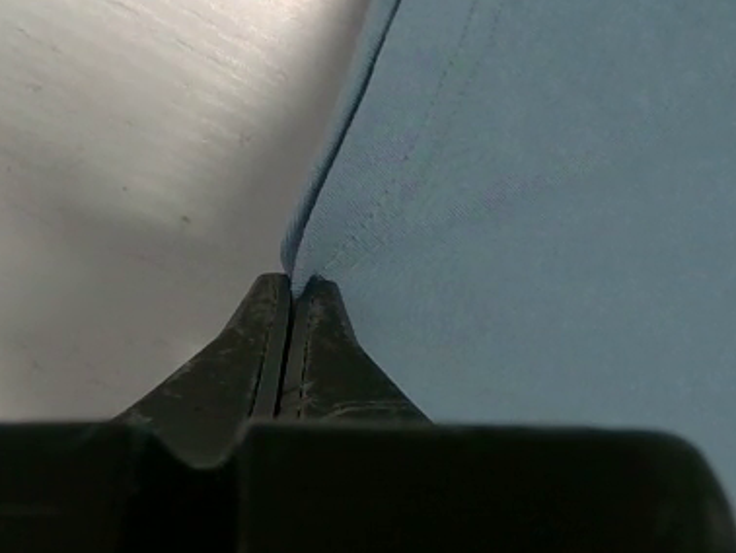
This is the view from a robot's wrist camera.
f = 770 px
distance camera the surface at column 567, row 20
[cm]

About 19cm

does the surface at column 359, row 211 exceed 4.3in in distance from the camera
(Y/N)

Y

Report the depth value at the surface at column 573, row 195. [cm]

About 21cm

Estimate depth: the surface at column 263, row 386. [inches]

About 4in

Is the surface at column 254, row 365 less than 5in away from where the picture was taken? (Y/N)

Y

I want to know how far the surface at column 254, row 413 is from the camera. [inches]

About 3in

